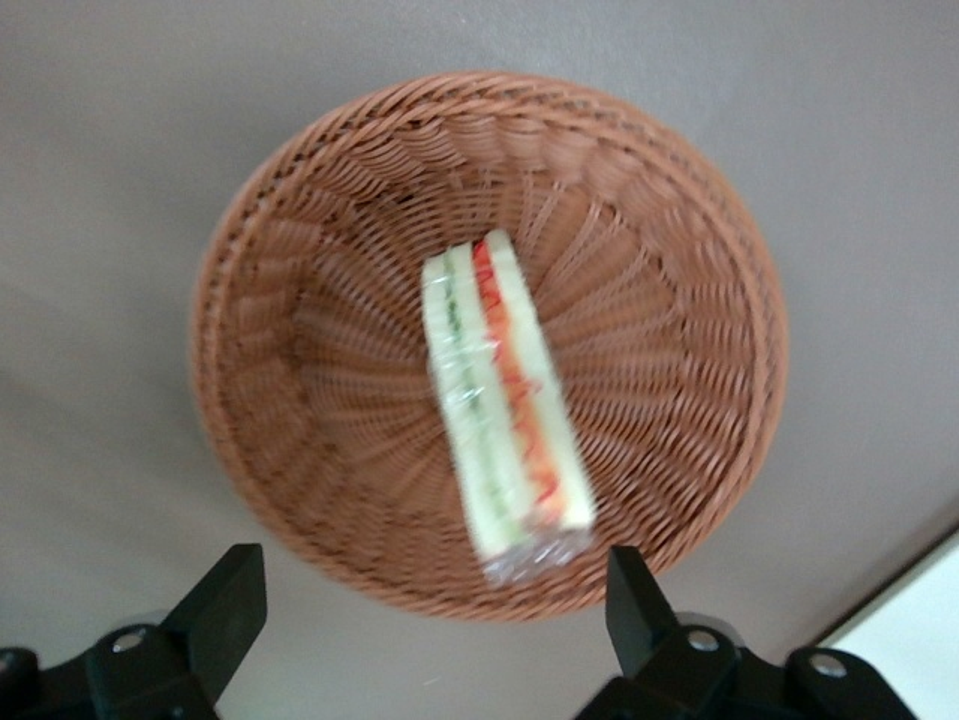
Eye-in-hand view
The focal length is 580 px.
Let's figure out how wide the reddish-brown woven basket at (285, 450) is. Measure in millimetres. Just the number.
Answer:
284
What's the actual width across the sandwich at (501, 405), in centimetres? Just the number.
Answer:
5.1
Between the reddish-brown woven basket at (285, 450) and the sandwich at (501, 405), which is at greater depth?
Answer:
reddish-brown woven basket
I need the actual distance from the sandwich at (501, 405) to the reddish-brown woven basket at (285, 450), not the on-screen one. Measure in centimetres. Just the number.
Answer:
14.9
